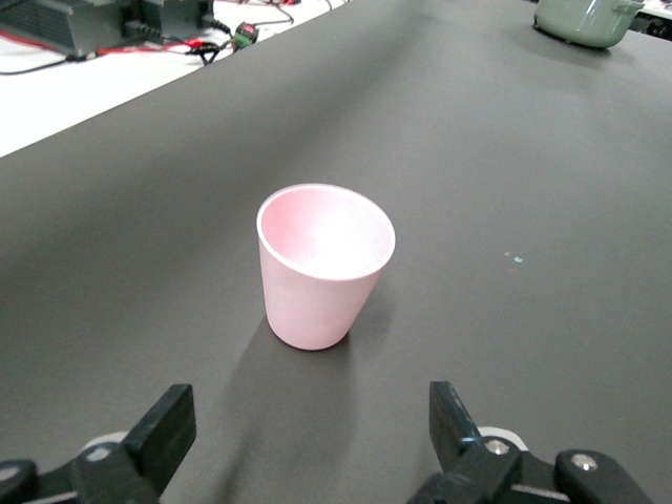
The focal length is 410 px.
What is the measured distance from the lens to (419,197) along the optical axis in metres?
0.413

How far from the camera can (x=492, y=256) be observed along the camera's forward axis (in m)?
0.366

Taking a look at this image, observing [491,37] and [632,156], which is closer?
[632,156]

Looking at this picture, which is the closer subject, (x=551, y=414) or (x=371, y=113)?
(x=551, y=414)

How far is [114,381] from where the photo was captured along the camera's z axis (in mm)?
224

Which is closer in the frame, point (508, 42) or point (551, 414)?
point (551, 414)

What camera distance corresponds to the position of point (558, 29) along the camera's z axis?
1.074m

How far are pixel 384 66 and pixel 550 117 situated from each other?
0.284 metres

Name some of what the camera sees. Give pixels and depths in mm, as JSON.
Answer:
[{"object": "pink cup", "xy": [323, 261], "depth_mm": 269}]

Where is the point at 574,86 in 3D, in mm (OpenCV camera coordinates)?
(471, -340, 807)

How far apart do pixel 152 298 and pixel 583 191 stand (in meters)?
0.486

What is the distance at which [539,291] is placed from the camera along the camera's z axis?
0.344 metres

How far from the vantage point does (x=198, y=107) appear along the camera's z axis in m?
0.464

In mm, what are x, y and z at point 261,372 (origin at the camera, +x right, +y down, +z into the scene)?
(-47, 70, 245)

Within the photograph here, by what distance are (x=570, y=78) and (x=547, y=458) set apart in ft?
2.835

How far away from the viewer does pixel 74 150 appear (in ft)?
1.200

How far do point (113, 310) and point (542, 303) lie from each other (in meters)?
0.319

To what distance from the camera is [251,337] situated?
0.261m
